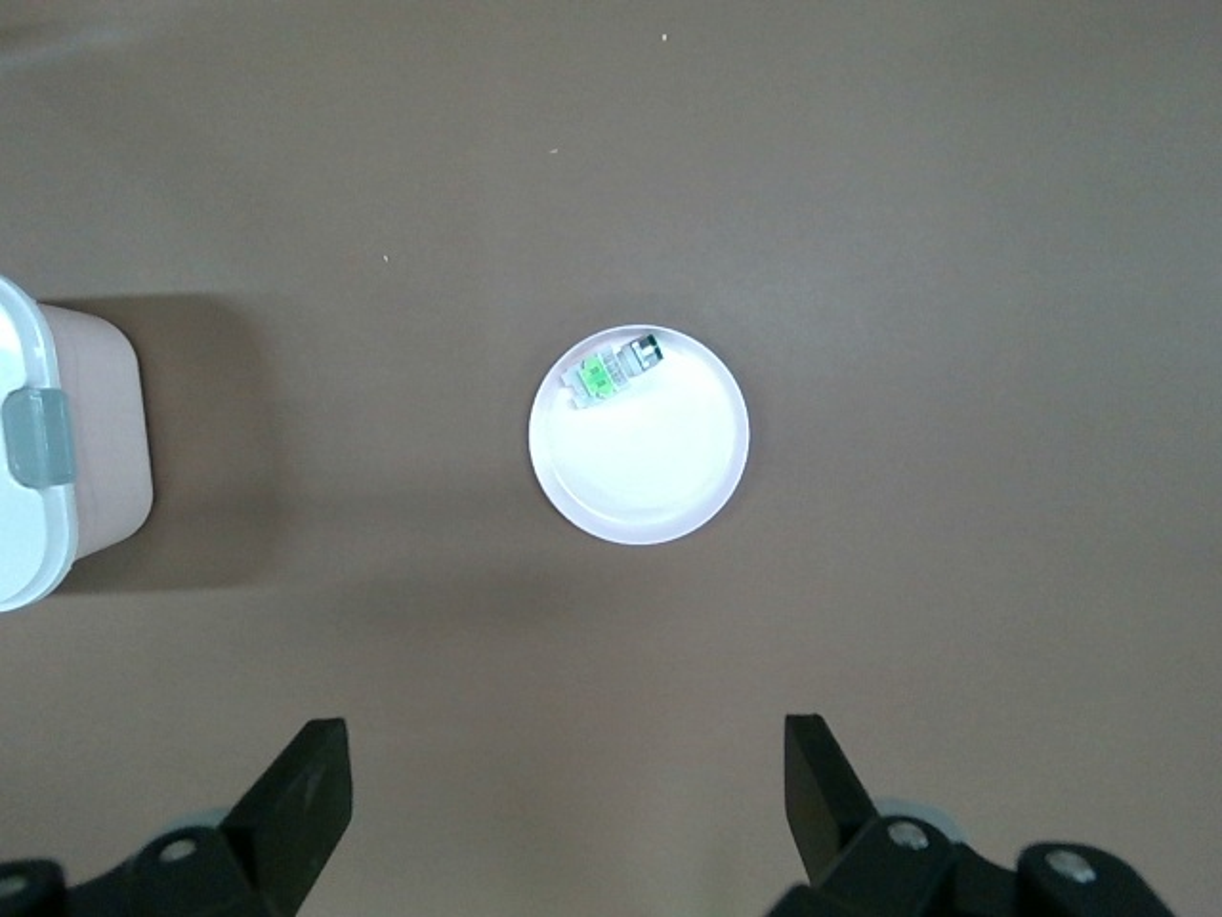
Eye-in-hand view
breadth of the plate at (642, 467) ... 18.6 cm.
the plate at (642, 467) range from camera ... 63.9 cm.
